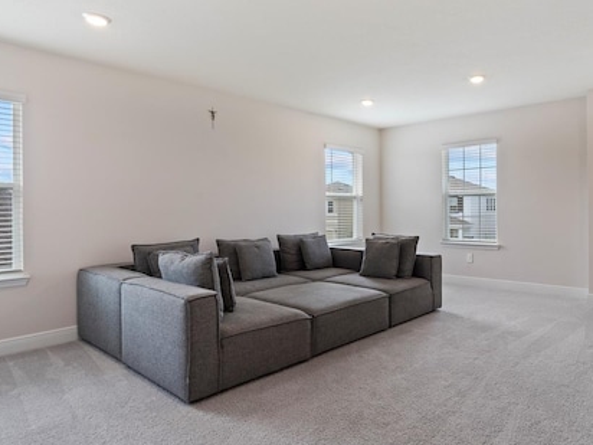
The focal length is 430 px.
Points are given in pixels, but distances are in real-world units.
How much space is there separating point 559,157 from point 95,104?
16.5ft

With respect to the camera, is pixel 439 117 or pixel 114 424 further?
pixel 439 117

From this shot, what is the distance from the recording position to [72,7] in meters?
2.98

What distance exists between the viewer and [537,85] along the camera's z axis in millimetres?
4289

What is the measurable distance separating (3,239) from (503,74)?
455 centimetres

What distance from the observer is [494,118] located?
5.50 meters

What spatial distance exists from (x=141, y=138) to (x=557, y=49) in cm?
381

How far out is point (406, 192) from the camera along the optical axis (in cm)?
660

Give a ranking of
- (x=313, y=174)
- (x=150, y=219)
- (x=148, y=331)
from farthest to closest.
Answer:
(x=313, y=174)
(x=150, y=219)
(x=148, y=331)

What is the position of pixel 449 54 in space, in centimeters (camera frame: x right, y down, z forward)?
(130, -143, 347)

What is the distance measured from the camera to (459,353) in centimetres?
321

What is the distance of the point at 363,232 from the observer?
21.9 feet

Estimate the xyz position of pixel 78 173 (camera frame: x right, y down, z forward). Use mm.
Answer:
(-1830, -426, 4012)

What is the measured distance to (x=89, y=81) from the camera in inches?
160

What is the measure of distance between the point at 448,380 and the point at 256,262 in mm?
2411

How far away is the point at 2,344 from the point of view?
3.70 m

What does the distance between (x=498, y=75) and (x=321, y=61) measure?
5.84 ft

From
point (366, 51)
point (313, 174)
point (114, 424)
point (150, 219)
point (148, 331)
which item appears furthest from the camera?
point (313, 174)

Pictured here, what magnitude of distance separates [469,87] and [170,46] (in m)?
2.99

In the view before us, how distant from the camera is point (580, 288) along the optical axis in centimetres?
476

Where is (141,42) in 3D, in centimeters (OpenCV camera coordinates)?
(-118, -140, 354)

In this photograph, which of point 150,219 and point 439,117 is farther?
point 439,117

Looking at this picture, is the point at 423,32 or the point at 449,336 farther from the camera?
the point at 449,336
